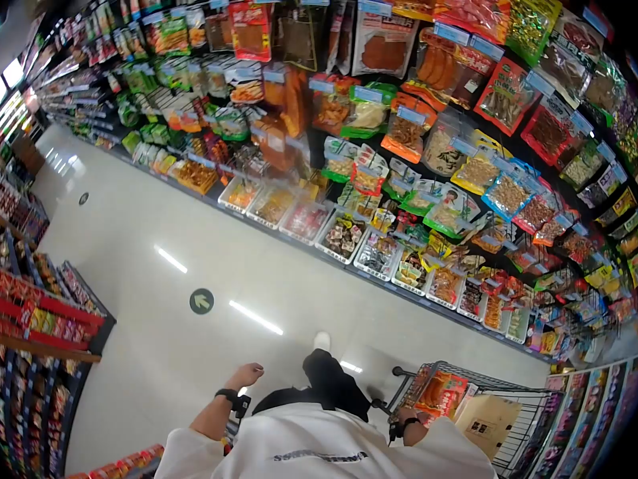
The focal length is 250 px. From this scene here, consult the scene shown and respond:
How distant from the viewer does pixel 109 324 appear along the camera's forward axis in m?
1.227

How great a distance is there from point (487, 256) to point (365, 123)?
3.191 ft

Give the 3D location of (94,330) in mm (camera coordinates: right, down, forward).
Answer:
(-1594, 660, 1103)

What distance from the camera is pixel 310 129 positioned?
3.052 ft

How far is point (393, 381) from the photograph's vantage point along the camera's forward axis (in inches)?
51.14

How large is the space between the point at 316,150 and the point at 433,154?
1.616 ft

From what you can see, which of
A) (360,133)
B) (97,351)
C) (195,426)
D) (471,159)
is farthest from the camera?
(97,351)

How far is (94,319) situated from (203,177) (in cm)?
134.9

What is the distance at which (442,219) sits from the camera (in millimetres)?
1074

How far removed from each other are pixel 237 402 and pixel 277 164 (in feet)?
3.697

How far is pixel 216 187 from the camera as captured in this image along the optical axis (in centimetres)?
166.9

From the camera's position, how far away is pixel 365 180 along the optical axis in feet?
3.440

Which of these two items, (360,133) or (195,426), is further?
(360,133)

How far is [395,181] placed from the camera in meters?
0.884

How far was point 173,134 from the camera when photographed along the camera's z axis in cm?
146.3

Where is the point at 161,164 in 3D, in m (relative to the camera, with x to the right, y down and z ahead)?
(-1.325, -0.639, 1.694)

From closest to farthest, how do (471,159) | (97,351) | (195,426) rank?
(195,426), (471,159), (97,351)

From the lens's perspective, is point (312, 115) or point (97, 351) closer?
point (312, 115)

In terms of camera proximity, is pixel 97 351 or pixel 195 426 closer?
pixel 195 426

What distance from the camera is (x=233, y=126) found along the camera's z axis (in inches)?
45.99

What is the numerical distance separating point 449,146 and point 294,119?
1.996 feet

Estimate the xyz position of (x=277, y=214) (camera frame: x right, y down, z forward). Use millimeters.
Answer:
(-276, -165, 1600)

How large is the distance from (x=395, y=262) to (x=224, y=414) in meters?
1.288
